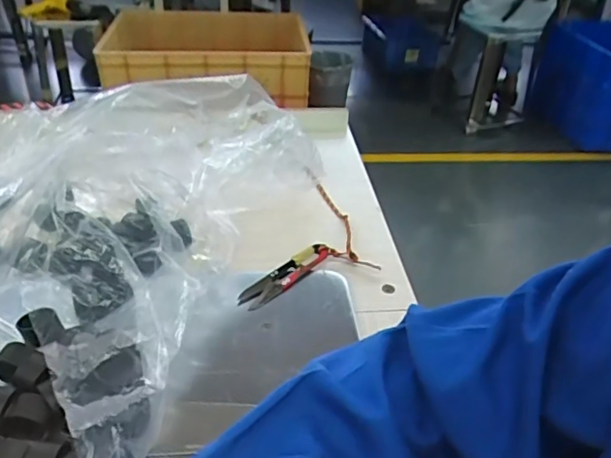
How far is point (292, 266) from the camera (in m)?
0.485
